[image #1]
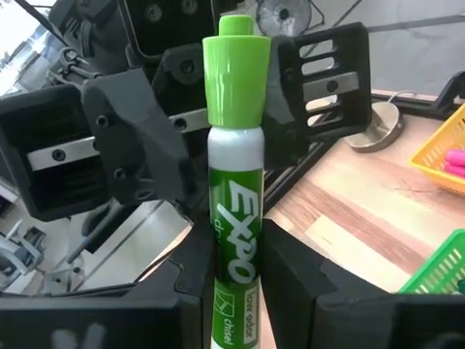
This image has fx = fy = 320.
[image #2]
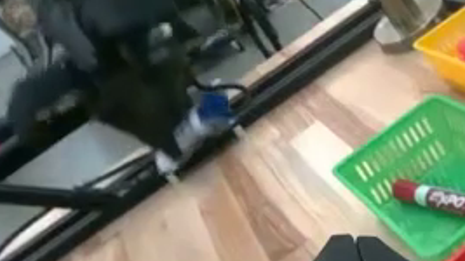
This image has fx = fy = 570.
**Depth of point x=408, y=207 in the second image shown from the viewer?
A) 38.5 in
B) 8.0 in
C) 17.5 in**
C) 17.5 in

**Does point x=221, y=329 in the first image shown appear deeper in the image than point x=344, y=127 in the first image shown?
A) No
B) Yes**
A) No

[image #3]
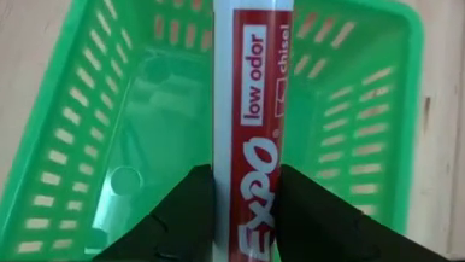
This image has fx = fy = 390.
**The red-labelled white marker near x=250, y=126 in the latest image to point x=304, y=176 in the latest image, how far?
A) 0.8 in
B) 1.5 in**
A) 0.8 in

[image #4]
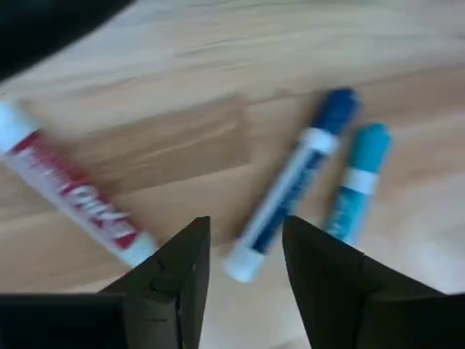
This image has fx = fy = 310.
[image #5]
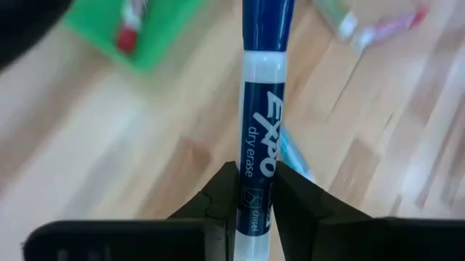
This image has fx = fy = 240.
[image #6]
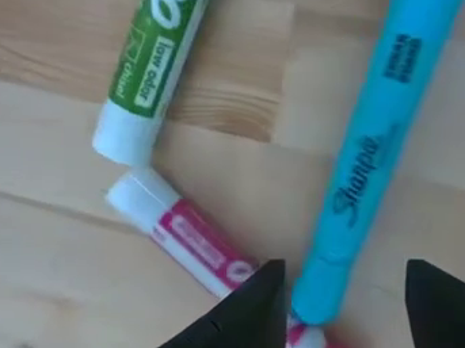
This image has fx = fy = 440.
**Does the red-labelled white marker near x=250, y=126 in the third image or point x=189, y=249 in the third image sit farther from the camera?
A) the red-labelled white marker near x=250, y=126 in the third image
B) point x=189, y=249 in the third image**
A) the red-labelled white marker near x=250, y=126 in the third image

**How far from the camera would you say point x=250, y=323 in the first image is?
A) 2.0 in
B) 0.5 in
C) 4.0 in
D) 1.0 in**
C) 4.0 in

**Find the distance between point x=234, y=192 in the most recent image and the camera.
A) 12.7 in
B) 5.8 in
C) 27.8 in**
B) 5.8 in

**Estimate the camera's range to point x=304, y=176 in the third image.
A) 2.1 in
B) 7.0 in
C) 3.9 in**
C) 3.9 in

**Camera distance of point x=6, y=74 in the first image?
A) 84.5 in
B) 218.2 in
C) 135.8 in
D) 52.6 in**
C) 135.8 in

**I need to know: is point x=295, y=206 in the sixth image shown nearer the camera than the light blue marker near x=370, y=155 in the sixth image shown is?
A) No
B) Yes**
A) No

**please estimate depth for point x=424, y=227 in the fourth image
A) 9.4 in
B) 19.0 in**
A) 9.4 in

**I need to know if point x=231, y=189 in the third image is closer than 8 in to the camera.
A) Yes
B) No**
A) Yes

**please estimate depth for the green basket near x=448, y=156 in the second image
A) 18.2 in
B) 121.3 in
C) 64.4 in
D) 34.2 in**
A) 18.2 in

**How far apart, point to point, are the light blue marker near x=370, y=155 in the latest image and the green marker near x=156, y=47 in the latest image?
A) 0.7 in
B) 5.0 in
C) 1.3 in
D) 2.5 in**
D) 2.5 in

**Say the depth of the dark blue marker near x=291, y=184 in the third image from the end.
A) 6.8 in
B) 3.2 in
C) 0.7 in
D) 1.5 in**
A) 6.8 in

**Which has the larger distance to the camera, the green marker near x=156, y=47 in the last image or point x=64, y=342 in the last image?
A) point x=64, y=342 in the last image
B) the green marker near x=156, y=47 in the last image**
A) point x=64, y=342 in the last image

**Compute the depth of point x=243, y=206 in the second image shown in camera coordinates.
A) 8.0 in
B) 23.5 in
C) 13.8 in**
B) 23.5 in

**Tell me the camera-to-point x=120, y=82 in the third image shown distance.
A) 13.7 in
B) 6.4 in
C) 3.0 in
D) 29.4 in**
B) 6.4 in

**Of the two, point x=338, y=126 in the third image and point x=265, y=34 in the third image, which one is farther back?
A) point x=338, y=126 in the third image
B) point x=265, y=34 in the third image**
A) point x=338, y=126 in the third image

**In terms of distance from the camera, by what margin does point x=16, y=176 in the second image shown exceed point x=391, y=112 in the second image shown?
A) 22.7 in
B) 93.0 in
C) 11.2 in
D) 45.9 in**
A) 22.7 in

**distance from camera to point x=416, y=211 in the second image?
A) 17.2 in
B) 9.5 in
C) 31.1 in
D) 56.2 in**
A) 17.2 in

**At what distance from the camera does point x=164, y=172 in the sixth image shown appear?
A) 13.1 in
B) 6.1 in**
B) 6.1 in

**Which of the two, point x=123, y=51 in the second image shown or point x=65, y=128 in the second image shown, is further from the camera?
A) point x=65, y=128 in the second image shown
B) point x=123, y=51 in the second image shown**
A) point x=65, y=128 in the second image shown

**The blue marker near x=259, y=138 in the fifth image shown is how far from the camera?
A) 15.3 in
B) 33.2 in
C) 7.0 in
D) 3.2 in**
D) 3.2 in

